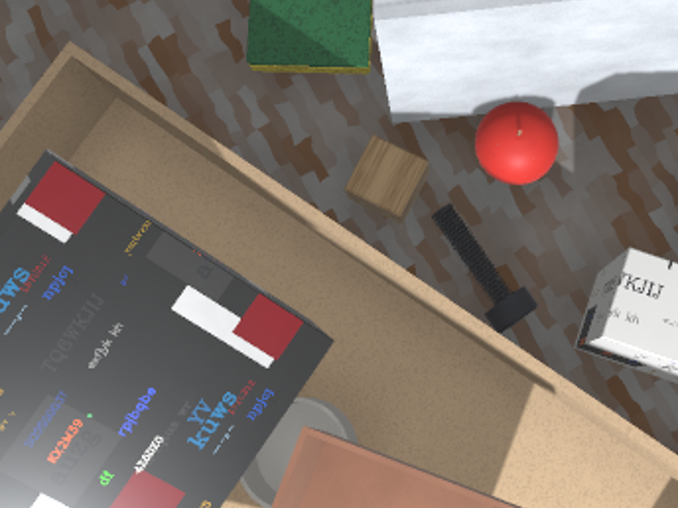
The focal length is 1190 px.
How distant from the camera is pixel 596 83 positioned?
34.40 inches

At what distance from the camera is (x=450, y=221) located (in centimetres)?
90.3

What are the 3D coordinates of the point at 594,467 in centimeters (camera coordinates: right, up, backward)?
(19.3, -16.1, -89.6)

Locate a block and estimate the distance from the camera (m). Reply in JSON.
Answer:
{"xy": [387, 180], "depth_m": 0.891}

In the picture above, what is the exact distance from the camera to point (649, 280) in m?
0.75

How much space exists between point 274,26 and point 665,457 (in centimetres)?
43.9

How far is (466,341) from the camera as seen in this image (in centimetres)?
91.6

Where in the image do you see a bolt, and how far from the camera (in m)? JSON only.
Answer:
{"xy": [485, 272], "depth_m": 0.898}

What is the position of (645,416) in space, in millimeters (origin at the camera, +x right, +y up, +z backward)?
(234, -124, -900)

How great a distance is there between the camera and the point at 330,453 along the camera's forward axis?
0.83 metres

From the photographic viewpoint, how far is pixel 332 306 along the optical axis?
92.8cm

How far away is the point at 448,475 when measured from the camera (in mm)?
905

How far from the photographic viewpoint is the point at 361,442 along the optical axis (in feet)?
3.00
